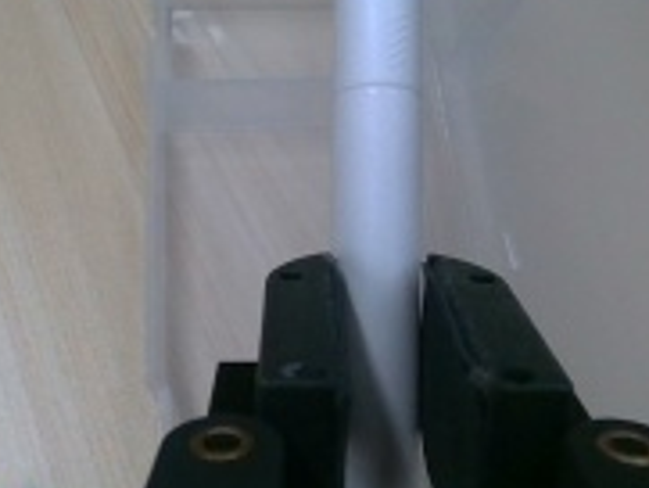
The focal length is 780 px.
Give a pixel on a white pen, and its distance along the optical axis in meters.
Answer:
(378, 98), 0.094 meters

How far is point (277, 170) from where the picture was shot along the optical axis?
0.200m

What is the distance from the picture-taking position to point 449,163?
8.09 inches

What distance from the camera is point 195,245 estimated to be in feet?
0.616

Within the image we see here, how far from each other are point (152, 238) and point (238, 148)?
0.112 feet

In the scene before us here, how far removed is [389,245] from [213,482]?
3.8 centimetres

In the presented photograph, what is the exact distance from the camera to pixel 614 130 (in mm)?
139

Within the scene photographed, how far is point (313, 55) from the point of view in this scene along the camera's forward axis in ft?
0.713

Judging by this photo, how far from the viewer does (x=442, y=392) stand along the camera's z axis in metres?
0.085

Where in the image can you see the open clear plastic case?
(618, 191)

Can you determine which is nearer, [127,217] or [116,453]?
[116,453]

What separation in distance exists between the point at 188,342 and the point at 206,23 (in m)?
0.094

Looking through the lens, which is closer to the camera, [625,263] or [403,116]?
[403,116]

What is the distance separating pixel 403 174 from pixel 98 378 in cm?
10.6

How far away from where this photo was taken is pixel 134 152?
7.78 inches

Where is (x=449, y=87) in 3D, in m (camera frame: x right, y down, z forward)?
(0.032, -0.040, 0.203)

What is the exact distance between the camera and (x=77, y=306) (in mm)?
178

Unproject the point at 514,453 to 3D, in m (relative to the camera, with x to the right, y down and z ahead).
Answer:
(0.018, 0.020, 0.073)
